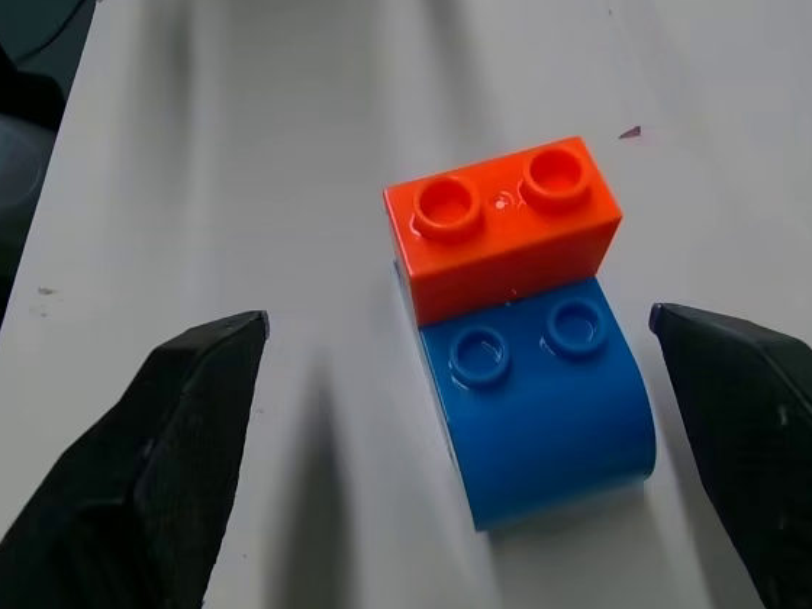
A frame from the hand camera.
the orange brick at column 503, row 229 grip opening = 2.3 cm
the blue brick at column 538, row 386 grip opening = 3.2 cm
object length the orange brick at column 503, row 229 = 3.5 cm
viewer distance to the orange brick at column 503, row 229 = 8.9 cm
